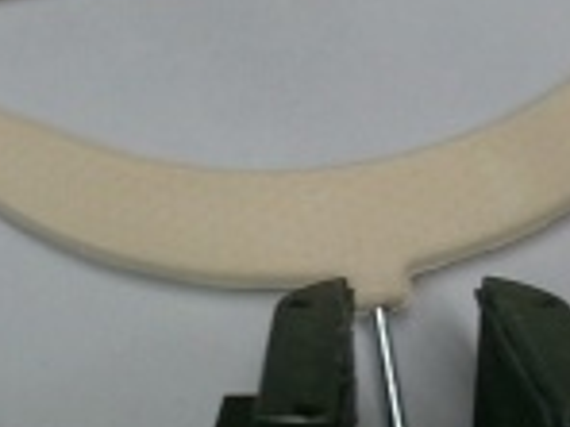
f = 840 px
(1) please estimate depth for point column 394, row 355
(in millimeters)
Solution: 110 millimeters
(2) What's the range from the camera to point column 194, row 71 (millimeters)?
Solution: 140 millimeters
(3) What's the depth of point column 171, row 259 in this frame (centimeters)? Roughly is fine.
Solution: 12 centimeters
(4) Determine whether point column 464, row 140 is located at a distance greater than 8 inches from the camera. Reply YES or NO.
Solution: NO
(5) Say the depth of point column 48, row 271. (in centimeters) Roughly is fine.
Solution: 12 centimeters
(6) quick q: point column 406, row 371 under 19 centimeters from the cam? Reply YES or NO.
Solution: YES
